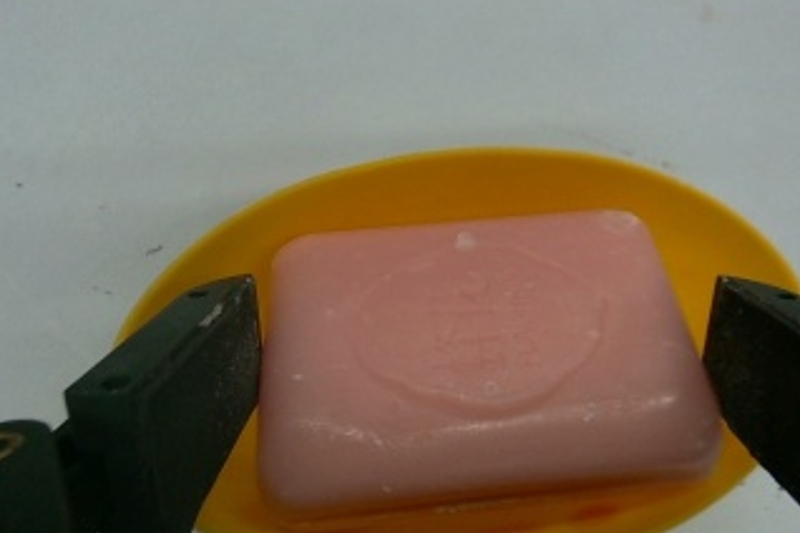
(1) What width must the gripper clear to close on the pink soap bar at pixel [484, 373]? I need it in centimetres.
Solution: 4.9 centimetres.
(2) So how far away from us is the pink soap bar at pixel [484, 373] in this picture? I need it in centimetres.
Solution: 9.6 centimetres.
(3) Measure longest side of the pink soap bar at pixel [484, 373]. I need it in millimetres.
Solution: 75 millimetres.
